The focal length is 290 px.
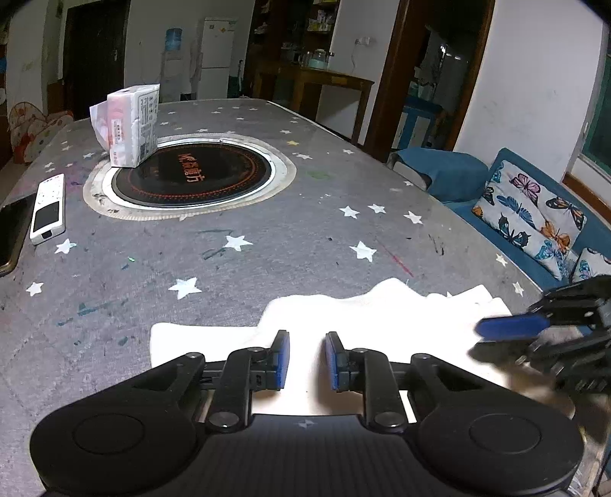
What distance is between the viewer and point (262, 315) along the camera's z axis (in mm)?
178

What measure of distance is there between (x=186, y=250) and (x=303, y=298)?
0.380 ft

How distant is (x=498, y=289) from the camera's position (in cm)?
27.1

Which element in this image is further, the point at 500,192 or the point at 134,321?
the point at 500,192

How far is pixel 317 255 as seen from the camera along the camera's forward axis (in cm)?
25.6

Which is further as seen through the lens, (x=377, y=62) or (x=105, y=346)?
(x=377, y=62)

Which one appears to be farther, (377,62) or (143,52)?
(143,52)

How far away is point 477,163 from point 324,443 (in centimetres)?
169.2

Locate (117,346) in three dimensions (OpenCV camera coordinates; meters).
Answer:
(-0.124, 0.051, 0.151)

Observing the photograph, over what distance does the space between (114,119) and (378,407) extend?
1.468 feet

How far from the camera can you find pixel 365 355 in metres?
0.10

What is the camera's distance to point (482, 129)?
56.36 inches

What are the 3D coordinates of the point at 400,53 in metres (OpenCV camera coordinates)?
(0.768, -1.780, 1.757)

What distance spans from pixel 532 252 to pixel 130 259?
1.48m

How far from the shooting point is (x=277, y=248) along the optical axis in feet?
0.83

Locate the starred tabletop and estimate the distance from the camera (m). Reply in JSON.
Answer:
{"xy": [267, 237], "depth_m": 0.265}

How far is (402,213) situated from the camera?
0.35 m

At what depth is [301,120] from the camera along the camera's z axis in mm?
665
